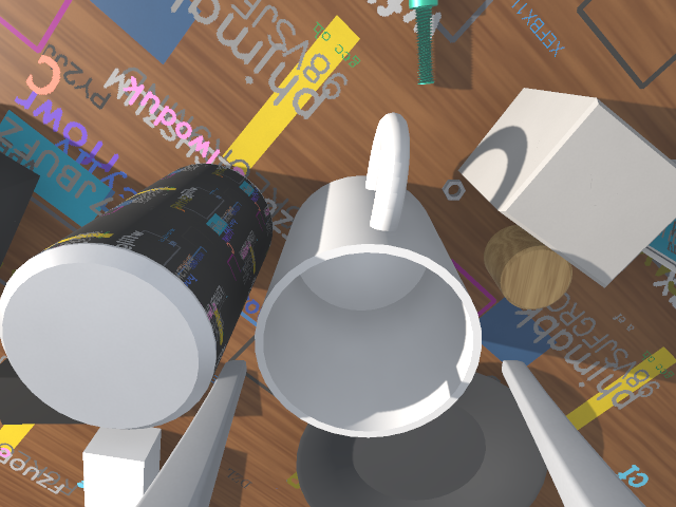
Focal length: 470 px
**Does the point at (221, 133) lie farther from the camera than the point at (304, 265)?
[A] Yes
[B] No**
A

**Taking depth into account, what's the distance between the block at (576, 180) and the mug at (368, 308)?
[A] 0.07 m
[B] 0.13 m**
B

**Could you estimate how far the mug at (368, 308) is from the camera?
[A] 0.27 m
[B] 0.55 m**
A

